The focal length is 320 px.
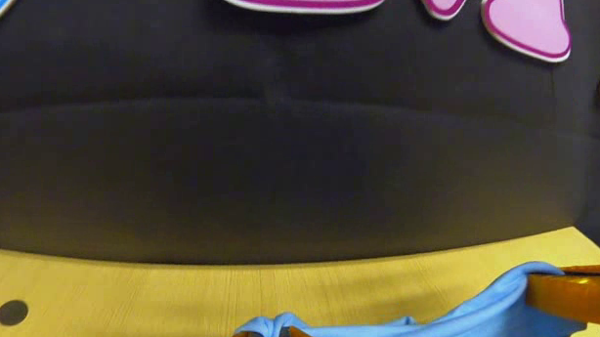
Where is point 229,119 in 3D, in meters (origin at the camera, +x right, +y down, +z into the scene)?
(-0.052, -0.042, 0.226)

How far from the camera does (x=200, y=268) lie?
354 millimetres

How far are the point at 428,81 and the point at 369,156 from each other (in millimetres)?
89

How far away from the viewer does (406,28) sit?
19.8cm

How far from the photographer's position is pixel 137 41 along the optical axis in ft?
0.57

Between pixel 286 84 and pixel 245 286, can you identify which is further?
pixel 245 286

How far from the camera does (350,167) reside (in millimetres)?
271

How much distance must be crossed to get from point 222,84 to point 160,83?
0.04 meters

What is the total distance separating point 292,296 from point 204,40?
0.984 feet

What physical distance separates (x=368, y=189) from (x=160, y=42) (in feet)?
0.74

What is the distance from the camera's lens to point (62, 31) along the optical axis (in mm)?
153

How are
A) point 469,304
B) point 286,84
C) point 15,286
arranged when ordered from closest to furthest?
point 469,304
point 286,84
point 15,286

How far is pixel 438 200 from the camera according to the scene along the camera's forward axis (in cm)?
31.4

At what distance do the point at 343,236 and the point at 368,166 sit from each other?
108mm

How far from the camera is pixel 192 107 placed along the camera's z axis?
0.21 meters

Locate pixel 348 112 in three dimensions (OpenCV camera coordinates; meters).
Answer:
(0.038, -0.049, 0.236)

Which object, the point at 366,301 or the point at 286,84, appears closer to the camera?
the point at 286,84

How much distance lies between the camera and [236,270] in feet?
1.17

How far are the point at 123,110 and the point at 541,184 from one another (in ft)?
1.57

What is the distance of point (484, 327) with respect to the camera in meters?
0.14

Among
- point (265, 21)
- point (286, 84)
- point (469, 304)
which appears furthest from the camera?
point (286, 84)

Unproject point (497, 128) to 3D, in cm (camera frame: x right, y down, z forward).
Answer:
(19.4, -4.8, 26.0)

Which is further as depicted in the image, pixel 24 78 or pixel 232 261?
pixel 232 261
